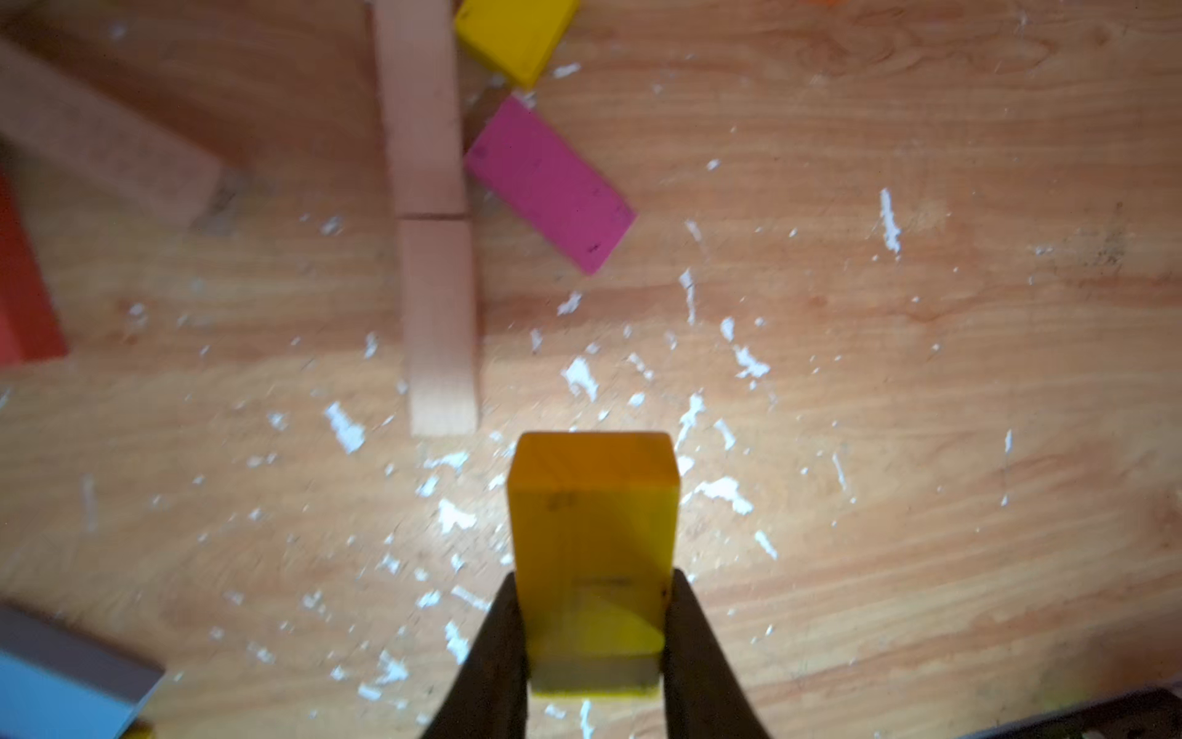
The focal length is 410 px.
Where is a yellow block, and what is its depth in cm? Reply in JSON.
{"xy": [593, 486], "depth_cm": 7.0}
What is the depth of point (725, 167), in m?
0.175
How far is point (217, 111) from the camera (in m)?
0.142
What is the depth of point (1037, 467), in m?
0.235
